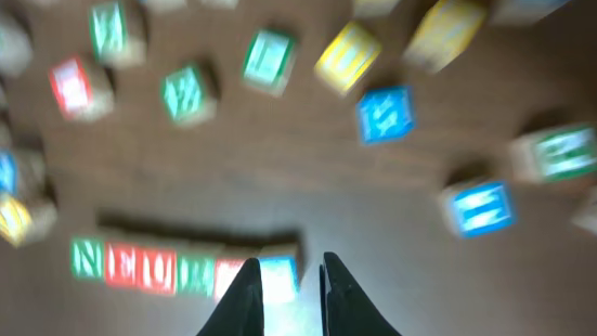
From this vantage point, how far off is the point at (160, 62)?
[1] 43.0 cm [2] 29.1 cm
2
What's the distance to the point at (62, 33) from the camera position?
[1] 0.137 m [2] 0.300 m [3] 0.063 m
2
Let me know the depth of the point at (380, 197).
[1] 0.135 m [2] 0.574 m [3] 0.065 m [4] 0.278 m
4
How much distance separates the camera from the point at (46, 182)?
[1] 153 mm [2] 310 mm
2
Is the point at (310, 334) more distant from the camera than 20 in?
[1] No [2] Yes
1
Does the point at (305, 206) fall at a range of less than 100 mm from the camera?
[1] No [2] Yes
1
